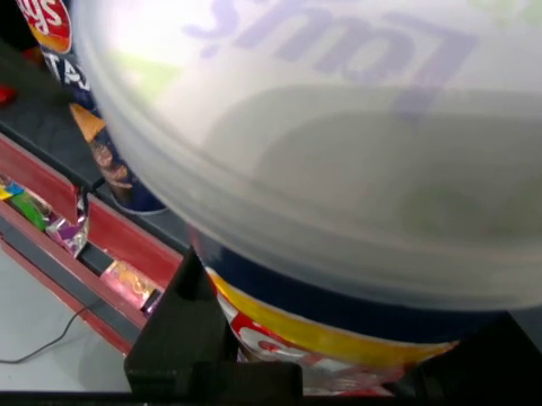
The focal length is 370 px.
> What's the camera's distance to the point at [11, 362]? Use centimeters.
110.3 cm.
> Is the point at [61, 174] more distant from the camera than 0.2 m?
Yes.
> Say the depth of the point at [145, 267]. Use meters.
0.318 m.
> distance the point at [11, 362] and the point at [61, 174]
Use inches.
41.7 in.
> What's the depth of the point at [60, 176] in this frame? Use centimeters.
33.3 cm.
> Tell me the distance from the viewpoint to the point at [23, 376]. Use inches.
42.7 in.
